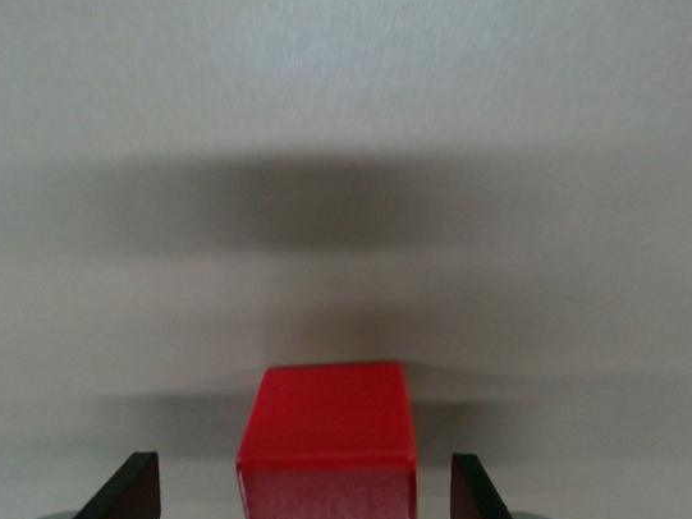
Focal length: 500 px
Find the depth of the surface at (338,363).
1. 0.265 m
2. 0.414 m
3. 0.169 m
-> 3.
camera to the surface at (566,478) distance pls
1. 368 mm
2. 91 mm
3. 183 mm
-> 3.
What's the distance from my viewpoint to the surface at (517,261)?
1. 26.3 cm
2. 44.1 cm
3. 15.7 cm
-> 3.
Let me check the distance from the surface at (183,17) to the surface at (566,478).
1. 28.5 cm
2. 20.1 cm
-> 2.
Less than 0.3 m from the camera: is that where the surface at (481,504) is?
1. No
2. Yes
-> 2.
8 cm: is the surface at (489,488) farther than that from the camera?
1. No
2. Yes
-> 2.
